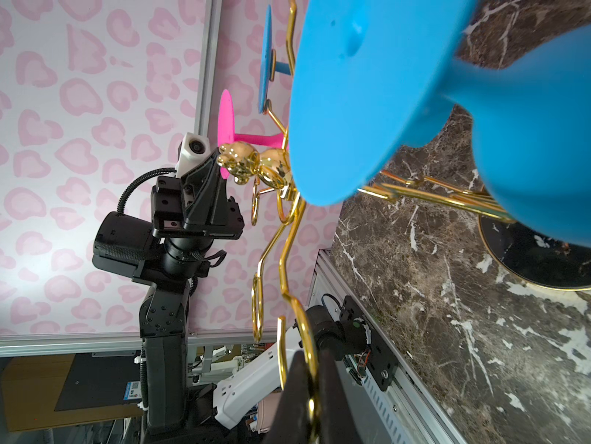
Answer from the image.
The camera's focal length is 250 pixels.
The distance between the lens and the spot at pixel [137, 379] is 80.5 centimetres.
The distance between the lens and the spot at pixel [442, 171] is 39.1 centimetres.
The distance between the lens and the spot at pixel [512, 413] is 26.6 centimetres.
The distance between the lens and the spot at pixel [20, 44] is 50.5 centimetres.
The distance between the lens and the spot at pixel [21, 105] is 53.3 centimetres.
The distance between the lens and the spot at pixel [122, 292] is 69.7 centimetres.
